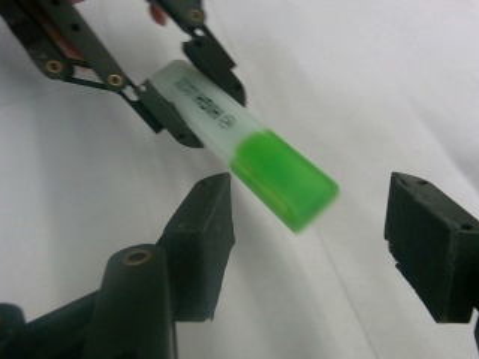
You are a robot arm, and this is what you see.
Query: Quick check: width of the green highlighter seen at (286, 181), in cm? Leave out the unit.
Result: 2.2
